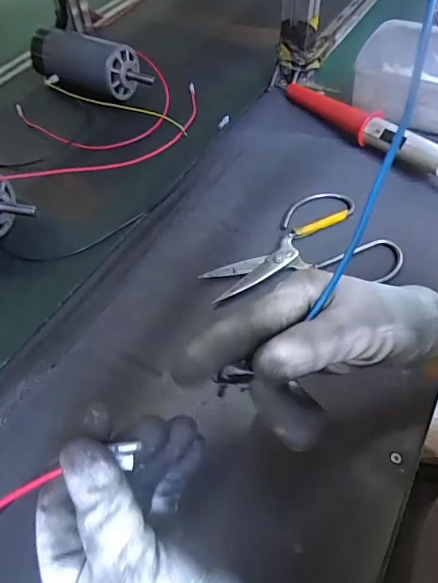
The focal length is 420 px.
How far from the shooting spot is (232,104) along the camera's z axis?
2.028 feet

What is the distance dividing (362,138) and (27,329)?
445 millimetres

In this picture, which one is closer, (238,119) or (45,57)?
(238,119)

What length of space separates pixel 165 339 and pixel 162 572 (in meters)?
0.229

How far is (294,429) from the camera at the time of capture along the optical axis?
0.748 feet

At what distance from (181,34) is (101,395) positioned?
0.712 metres

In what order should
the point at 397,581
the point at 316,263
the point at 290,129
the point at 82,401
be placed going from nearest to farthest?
1. the point at 397,581
2. the point at 82,401
3. the point at 316,263
4. the point at 290,129

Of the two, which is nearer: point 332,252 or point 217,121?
point 332,252

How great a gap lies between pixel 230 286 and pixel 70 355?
162 millimetres

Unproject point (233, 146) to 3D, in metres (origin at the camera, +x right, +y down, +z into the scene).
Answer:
(0.019, -0.191, 0.558)

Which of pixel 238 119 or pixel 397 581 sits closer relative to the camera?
pixel 397 581

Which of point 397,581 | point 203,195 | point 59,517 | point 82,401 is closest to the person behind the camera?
point 59,517

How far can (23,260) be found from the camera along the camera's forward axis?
468 mm

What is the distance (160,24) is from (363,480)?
851mm

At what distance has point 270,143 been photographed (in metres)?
0.565

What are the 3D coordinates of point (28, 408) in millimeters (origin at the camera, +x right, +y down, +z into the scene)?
(-160, 99, 358)

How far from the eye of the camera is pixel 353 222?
0.463 metres

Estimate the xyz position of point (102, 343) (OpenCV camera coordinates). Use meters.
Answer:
(-0.108, 0.048, 0.394)

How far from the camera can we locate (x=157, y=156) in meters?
0.541

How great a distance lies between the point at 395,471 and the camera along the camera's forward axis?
0.319 meters

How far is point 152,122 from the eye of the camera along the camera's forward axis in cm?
62.1

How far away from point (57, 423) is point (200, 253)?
21.3 cm

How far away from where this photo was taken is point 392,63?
0.623 m
